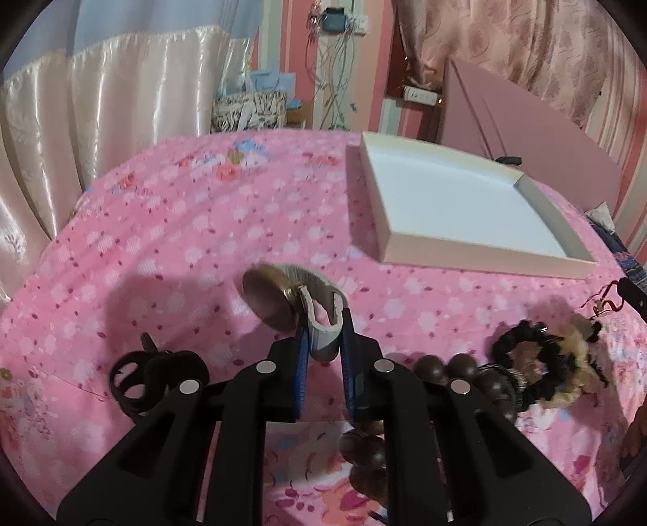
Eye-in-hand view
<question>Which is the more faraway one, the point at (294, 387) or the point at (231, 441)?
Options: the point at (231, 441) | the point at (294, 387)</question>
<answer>the point at (294, 387)</answer>
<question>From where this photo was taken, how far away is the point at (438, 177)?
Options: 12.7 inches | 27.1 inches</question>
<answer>12.7 inches</answer>
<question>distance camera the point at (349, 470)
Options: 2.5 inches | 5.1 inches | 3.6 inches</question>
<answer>3.6 inches</answer>
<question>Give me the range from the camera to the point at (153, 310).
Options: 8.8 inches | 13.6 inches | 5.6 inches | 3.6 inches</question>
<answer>5.6 inches</answer>
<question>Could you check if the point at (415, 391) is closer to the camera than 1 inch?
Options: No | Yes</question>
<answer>No</answer>
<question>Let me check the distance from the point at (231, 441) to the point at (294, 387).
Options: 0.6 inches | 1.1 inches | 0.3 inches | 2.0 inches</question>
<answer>1.1 inches</answer>
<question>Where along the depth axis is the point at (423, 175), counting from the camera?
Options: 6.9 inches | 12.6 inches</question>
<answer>12.6 inches</answer>
